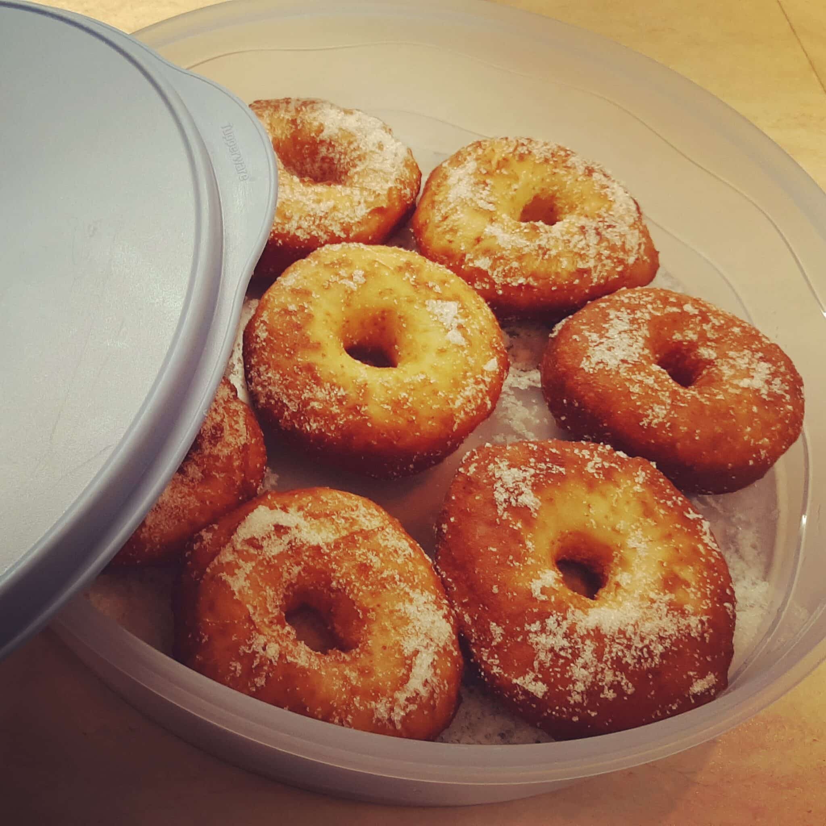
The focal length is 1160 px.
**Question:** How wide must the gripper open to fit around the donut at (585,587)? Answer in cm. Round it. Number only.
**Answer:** 9

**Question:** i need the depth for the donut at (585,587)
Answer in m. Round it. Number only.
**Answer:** 0.34

